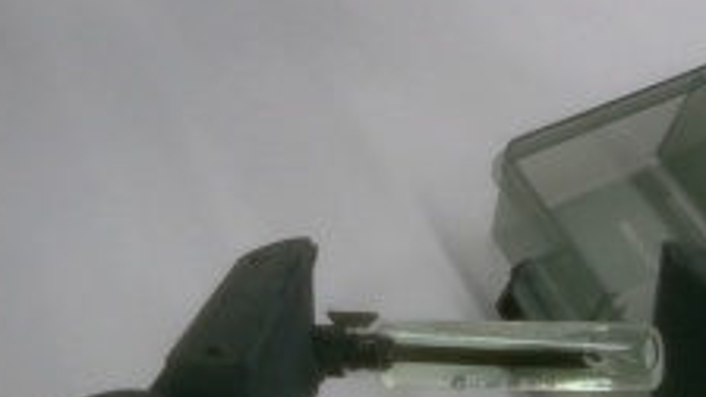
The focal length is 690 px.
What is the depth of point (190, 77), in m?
0.231
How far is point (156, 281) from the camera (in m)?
0.193
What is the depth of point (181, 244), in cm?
20.0
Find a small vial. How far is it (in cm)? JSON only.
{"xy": [553, 357], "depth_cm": 8.8}
